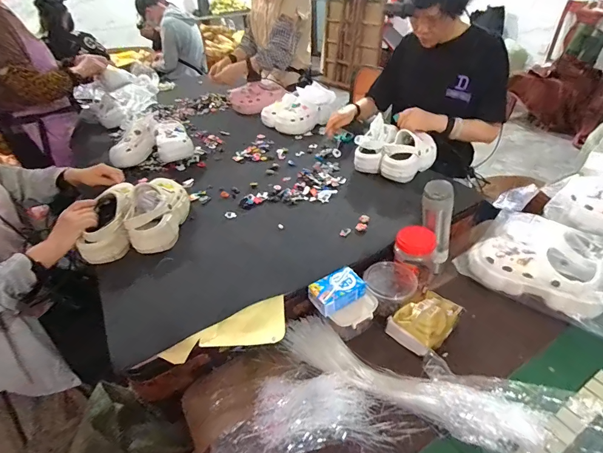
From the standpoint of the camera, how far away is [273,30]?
156.7cm

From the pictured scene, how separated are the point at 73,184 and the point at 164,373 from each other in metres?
0.66

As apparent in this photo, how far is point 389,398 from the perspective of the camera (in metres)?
0.63

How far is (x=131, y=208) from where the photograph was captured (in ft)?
2.82

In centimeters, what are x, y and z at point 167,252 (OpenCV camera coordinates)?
(-32.2, 6.4, 85.6)

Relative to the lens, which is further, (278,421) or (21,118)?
(21,118)

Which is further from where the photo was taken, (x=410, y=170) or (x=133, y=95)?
(x=133, y=95)

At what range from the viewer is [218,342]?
66.1cm

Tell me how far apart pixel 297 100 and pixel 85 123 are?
2.971 ft

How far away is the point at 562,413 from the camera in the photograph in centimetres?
59.7

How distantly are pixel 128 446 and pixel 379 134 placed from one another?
1020mm

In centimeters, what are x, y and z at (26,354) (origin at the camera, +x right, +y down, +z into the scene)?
(-68.6, 31.9, 88.9)

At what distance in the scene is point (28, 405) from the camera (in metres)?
1.15

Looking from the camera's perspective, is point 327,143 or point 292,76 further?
point 292,76

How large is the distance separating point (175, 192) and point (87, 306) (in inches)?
15.30

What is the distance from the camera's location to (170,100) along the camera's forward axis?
202.0 centimetres

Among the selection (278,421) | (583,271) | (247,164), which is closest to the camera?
(278,421)

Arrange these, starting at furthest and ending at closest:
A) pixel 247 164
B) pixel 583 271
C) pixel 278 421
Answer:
pixel 247 164, pixel 583 271, pixel 278 421

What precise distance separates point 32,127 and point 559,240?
1.85 meters

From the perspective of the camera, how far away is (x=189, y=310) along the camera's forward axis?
80.7 cm

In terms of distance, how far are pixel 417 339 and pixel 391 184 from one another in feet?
1.63

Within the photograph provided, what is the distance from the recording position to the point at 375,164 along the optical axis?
1.07 metres

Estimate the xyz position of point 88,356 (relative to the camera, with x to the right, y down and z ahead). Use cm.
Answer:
(-58.0, 35.3, 97.1)
